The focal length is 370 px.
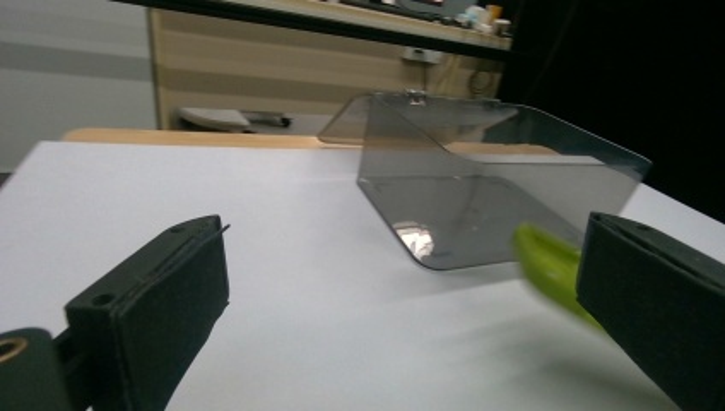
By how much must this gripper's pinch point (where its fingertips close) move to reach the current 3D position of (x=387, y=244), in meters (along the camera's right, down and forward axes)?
(0.011, 0.026, 0.209)

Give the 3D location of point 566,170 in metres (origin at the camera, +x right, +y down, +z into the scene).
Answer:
(0.158, -0.027, 0.288)

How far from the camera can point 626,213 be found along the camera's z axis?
0.478 metres

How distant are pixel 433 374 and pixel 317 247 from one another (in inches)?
5.17

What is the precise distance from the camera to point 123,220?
0.936 ft

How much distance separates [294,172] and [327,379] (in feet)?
0.817

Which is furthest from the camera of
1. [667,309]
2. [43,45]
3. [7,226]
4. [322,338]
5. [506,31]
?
[506,31]

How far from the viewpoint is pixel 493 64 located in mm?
1727

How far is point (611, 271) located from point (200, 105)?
4.949 ft

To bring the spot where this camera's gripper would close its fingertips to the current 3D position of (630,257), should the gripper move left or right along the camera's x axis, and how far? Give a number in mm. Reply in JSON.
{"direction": "right", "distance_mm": 48}

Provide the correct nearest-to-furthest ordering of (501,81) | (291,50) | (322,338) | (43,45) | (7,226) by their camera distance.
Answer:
(322,338), (7,226), (43,45), (291,50), (501,81)

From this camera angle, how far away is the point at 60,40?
3.591ft

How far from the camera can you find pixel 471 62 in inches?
65.79

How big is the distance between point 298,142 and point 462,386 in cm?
39.7

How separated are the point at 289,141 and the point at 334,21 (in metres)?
0.718

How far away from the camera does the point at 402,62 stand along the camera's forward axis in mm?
1559

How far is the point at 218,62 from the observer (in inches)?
52.09

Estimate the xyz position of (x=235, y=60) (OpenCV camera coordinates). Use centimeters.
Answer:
(-46.7, -52.4, 134.2)

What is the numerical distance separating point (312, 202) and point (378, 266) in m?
0.101

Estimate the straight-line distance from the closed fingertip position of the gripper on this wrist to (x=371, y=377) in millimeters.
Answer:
131

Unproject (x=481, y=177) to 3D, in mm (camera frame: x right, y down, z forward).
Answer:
(82, -19, 257)

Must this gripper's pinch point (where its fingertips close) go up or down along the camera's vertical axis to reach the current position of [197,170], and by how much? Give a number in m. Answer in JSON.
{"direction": "up", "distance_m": 0.042}

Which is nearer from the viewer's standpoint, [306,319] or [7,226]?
[306,319]

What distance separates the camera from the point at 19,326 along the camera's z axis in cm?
19.6

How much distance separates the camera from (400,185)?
1.052 ft

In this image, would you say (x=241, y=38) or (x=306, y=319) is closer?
(x=306, y=319)

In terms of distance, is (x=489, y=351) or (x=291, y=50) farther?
(x=291, y=50)
